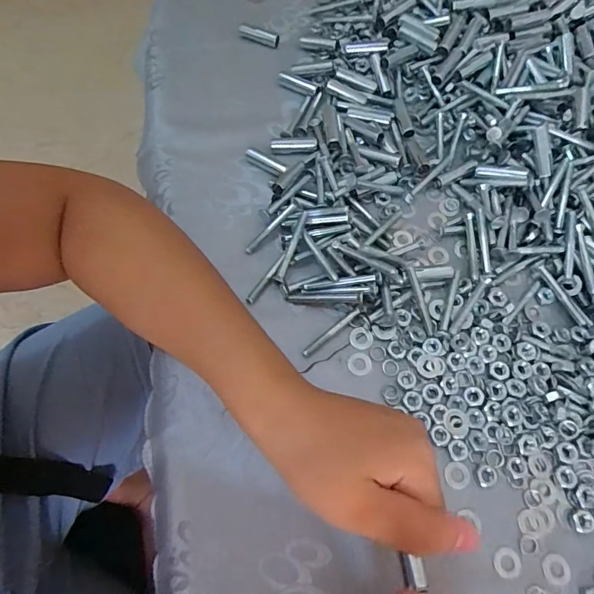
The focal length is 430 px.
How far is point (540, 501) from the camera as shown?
0.272 m

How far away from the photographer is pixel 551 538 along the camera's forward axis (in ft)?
0.869

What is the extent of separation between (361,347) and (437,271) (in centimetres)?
8.0

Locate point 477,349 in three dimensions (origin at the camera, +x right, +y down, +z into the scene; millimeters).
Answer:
(129, 38, 307)

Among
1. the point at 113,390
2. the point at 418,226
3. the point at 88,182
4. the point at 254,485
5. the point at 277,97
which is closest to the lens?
the point at 254,485

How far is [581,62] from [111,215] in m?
0.438

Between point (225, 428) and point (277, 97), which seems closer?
point (225, 428)

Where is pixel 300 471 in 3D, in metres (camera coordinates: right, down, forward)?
(0.002, 0.085, 0.211)

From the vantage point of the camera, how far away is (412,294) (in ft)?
1.042

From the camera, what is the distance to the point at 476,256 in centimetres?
33.9

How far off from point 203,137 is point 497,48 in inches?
11.00

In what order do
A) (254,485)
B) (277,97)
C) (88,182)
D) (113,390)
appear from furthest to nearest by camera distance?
(113,390)
(277,97)
(88,182)
(254,485)

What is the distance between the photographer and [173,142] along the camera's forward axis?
374 millimetres

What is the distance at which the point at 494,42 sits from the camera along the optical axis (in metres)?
0.401

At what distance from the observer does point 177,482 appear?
27.4 centimetres

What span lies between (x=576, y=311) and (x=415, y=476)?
0.203 meters

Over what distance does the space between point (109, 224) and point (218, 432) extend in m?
0.151

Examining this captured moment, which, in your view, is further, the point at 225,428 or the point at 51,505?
the point at 51,505

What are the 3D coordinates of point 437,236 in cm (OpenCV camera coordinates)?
(11.3, -4.9, 34.8)

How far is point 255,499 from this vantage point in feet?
0.873

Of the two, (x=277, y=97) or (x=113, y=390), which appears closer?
(x=277, y=97)

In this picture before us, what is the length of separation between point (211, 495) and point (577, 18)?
0.522 meters

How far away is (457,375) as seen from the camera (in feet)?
0.987
